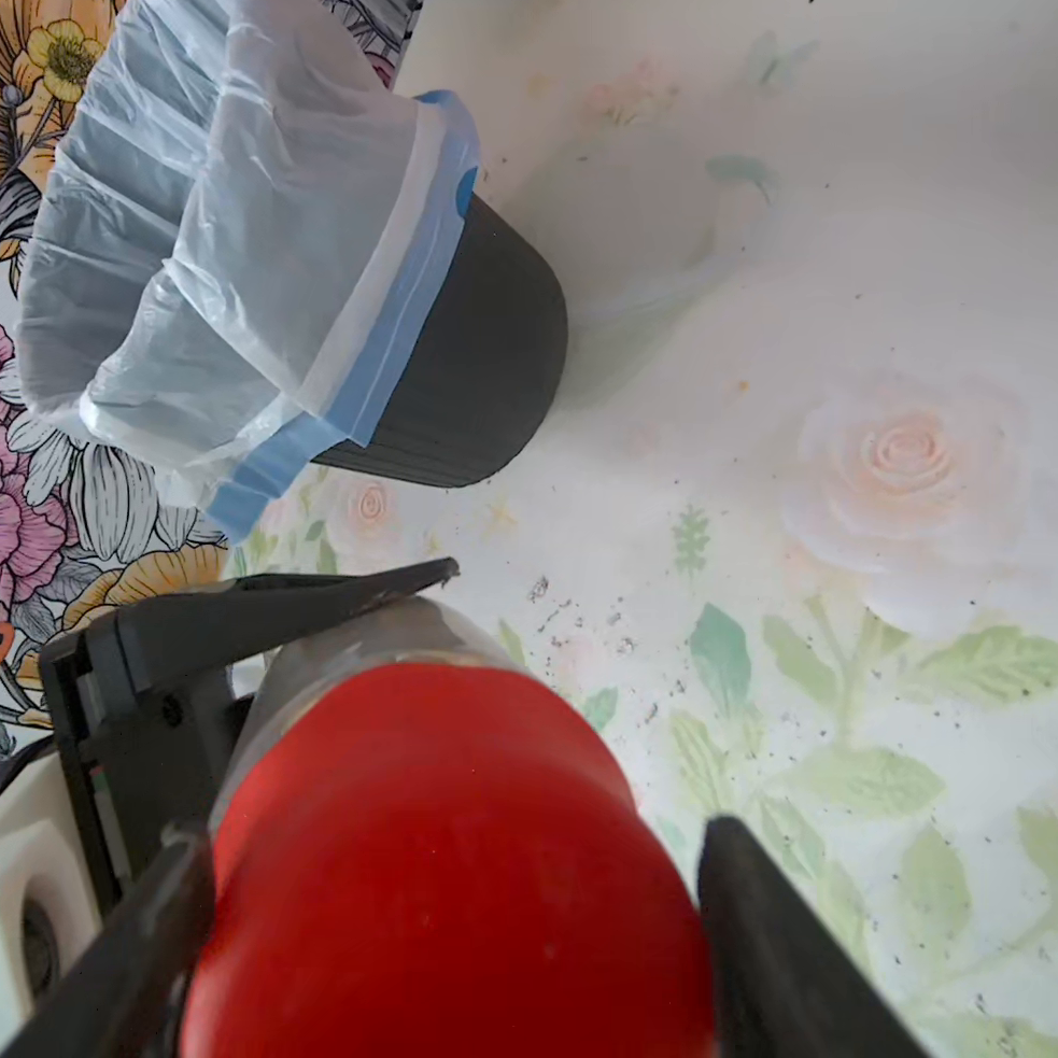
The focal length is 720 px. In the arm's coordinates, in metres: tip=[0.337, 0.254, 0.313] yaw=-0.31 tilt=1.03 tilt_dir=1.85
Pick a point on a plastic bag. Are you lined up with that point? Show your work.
Plastic bag: at (253, 199)
Spot straight below the gripper: (458, 854)
Error right in the image ≈ -0.145 m
Error up in the image ≈ 0.189 m
Image right, in the arm's axes = (cos(yaw), sin(yaw)) = (cos(-0.31), sin(-0.31)) = (0.952, -0.305)
Image up, in the arm's axes = (-sin(yaw), cos(yaw)) = (0.305, 0.952)
Move = error right × image right + error up × image up = -0.145 × (0.952, -0.305) + 0.189 × (0.305, 0.952) = (-0.080, 0.224) m
Goal = tip + move = (0.337, 0.254) + (-0.080, 0.224) = (0.257, 0.478) m
Length of the move = √((-0.080)² + 0.224²) = 0.238 m
Lined up (within 0.02 m)? 0.238 ≥ 0.02, so no
